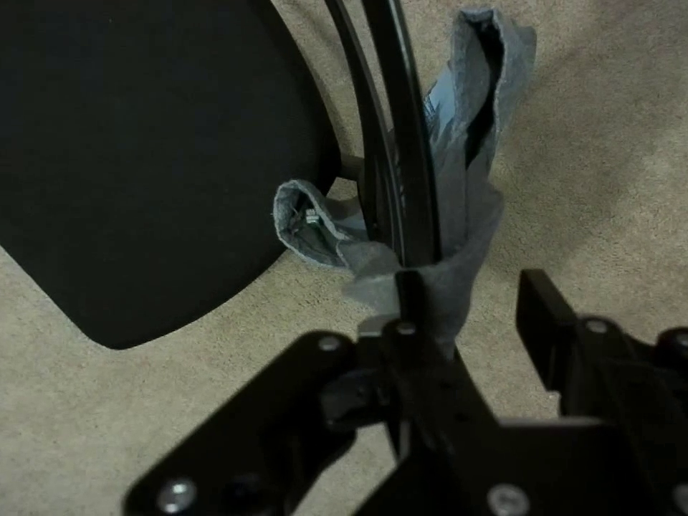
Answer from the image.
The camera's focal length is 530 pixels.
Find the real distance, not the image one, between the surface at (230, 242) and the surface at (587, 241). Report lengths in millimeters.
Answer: 763 millimeters
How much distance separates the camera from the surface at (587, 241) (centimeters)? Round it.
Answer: 105 centimeters
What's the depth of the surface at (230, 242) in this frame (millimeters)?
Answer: 626 millimeters
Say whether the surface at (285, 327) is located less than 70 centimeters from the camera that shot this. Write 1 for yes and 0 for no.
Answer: 0
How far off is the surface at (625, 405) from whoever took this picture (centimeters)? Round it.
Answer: 9 centimeters
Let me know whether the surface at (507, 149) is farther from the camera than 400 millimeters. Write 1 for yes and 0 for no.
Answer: 1
